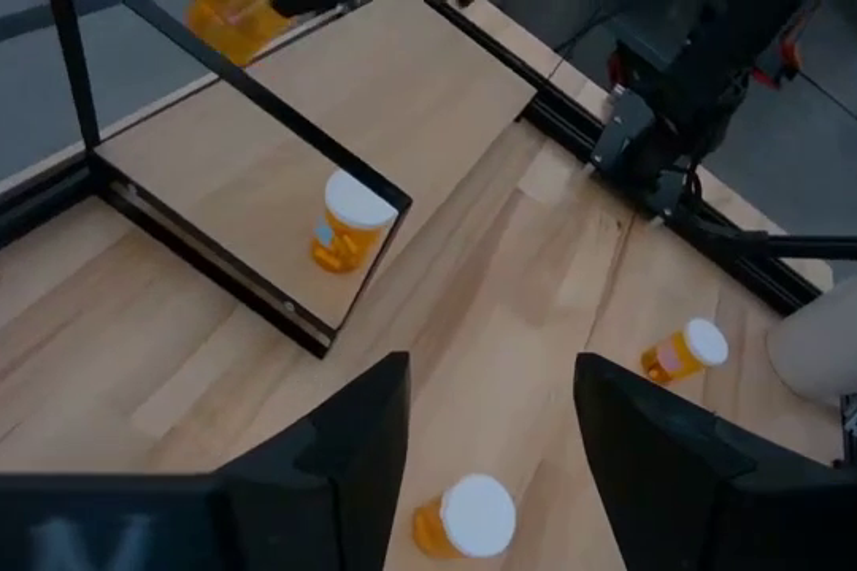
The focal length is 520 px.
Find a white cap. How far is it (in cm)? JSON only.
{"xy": [478, 509], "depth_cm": 29.8}
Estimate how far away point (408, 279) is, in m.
0.439
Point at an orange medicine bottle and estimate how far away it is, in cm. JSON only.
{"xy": [691, 351], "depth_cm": 45.8}
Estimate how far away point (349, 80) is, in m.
0.463
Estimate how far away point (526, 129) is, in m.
0.622
